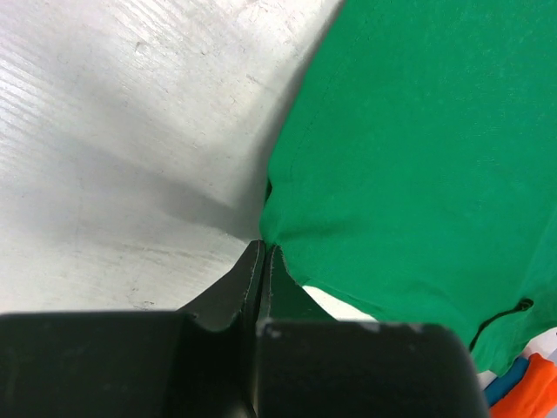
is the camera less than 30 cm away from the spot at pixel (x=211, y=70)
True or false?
True
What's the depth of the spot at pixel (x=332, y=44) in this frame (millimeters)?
150 mm
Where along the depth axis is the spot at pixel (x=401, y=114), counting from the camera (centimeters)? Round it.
19 cm
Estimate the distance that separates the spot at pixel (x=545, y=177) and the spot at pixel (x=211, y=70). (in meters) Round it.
0.31 m
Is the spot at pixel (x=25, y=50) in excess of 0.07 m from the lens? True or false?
True
